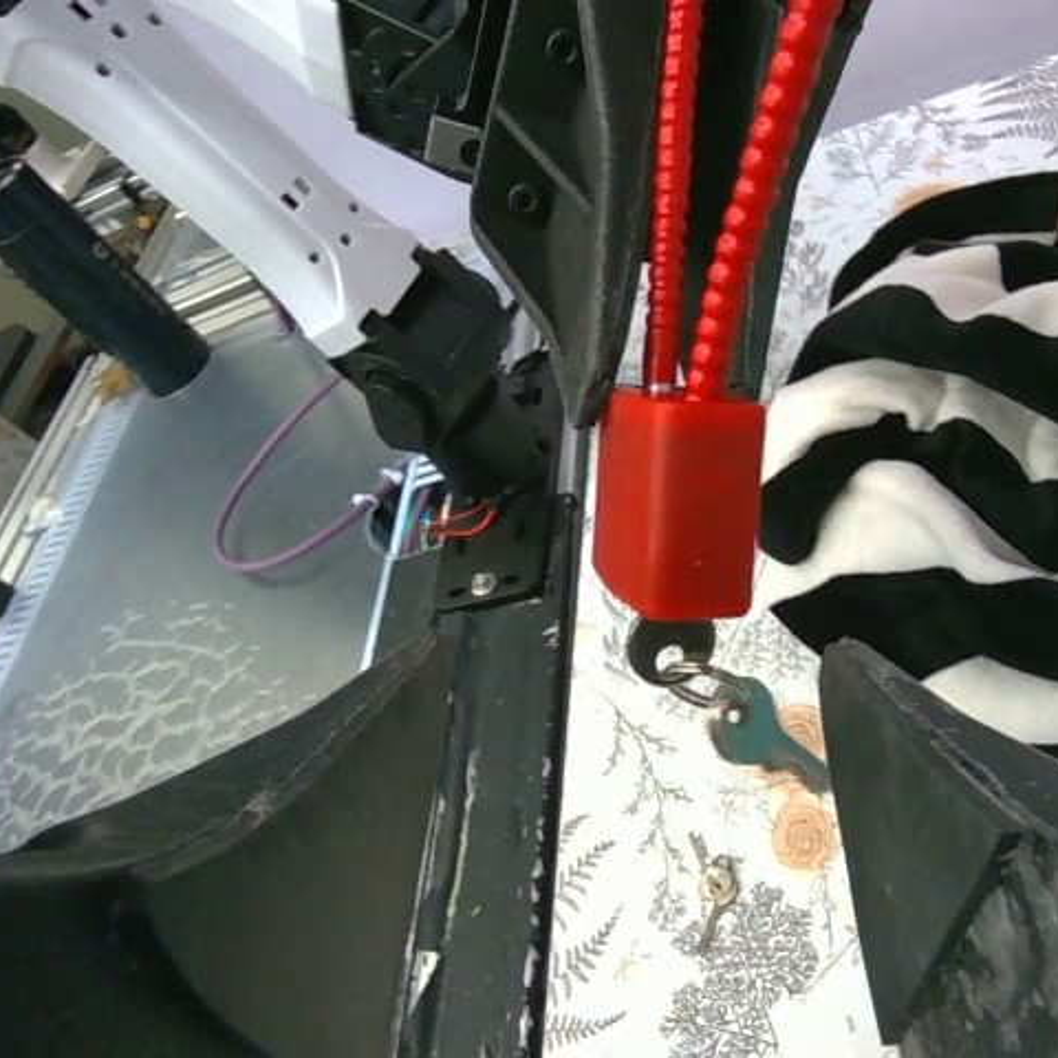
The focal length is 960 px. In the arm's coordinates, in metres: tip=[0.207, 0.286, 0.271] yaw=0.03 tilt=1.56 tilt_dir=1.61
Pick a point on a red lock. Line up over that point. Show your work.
Red lock: at (679, 446)
Where the gripper would land: (634, 657)
Error right in the picture ≈ 0.020 m
Error up in the picture ≈ 0.010 m
Picture right, in the arm's axes = (cos(yaw), sin(yaw)) = (cos(0.03), sin(0.03)) = (1.000, 0.030)
Picture up, in the arm's axes = (-sin(yaw), cos(yaw)) = (-0.030, 1.000)
Move = error right * picture right + error up * picture up = 0.020 * (1.000, 0.030) + 0.010 * (-0.030, 1.000) = (0.020, 0.011) m
New position = tip + move = (0.207, 0.286) + (0.020, 0.011) = (0.227, 0.297) m
Length of the move = sqrt(0.020^2 + 0.011^2) = 0.023 m
Already lined up (within 0.02 m)? 0.023 >= 0.02, so no
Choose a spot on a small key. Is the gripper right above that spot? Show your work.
Small key: at (717, 887)
Where the gripper would land: (634, 657)
Error right in the picture ≈ -0.075 m (measured parallel to the ground, though from here the point appears right of the landing spot)
Error up in the picture ≈ 0.058 m (measured parallel to the ground, though from here the point appears below the landing spot)
Picture right, in the arm's axes = (cos(yaw), sin(yaw)) = (cos(0.03), sin(0.03)) = (1.000, 0.030)
Picture up, in the arm's axes = (-sin(yaw), cos(yaw)) = (-0.030, 1.000)
Move = error right * picture right + error up * picture up = -0.075 * (1.000, 0.030) + 0.058 * (-0.030, 1.000) = (-0.077, 0.056) m
New position = tip + move = (0.207, 0.286) + (-0.077, 0.056) = (0.130, 0.342) m
Length of the move = sqrt((-0.077)^2 + 0.056^2) = 0.095 m
Lined up (within 0.02 m)? 0.095 >= 0.02, so no
